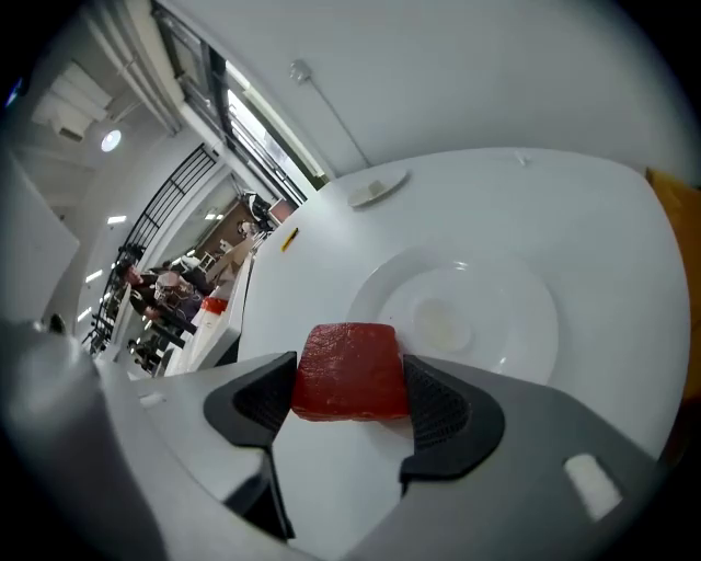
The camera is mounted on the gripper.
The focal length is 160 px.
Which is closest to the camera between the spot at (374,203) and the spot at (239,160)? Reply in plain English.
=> That would be the spot at (374,203).
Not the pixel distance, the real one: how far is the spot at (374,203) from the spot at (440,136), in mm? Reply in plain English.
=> My estimate is 332 millimetres.
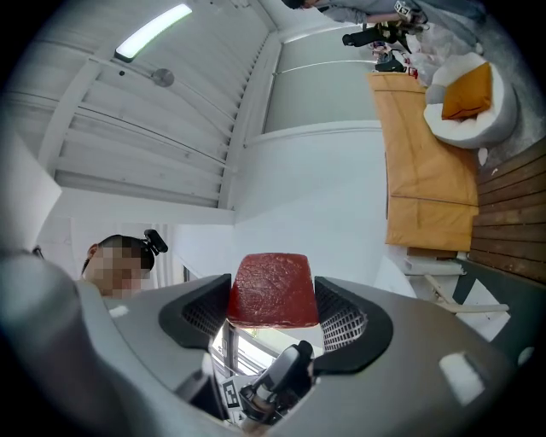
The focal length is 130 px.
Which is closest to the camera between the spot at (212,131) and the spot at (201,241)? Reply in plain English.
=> That would be the spot at (212,131).
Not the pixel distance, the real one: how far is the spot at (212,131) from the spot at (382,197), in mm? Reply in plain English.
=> My estimate is 2132 millimetres.
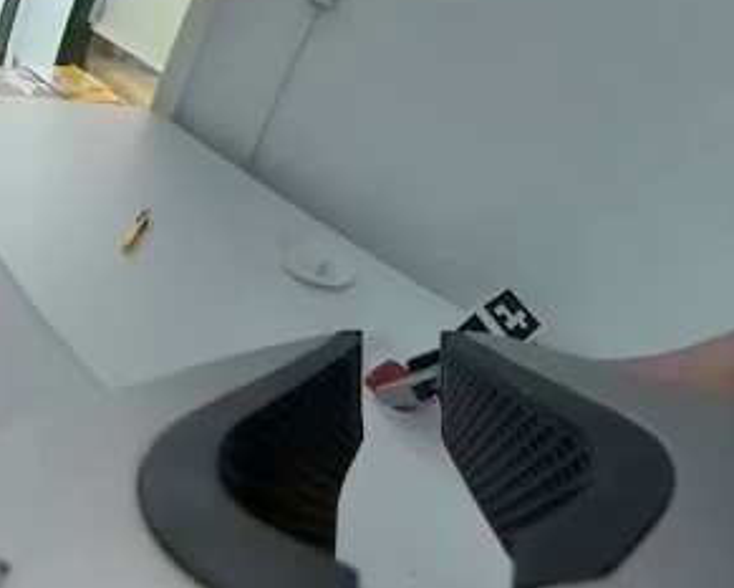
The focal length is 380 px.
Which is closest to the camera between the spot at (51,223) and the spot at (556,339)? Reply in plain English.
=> That would be the spot at (51,223).
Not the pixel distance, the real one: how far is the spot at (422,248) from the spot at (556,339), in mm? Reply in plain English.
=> My estimate is 420 millimetres.
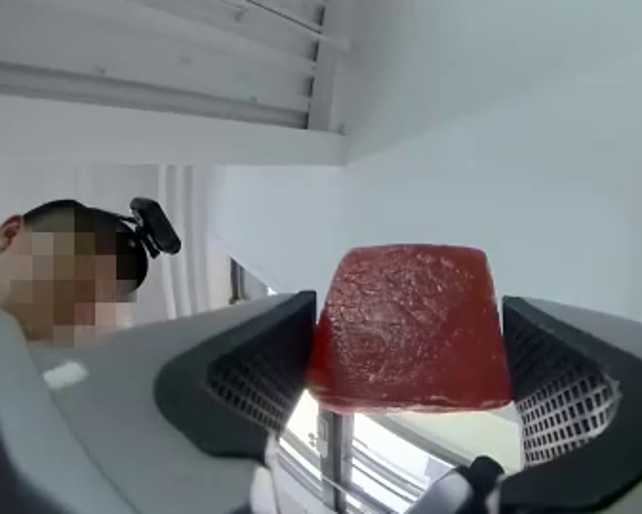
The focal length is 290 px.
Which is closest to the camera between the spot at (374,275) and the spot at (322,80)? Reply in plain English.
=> That would be the spot at (374,275).
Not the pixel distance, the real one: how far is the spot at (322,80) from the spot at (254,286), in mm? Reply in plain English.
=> My estimate is 3049 millimetres.
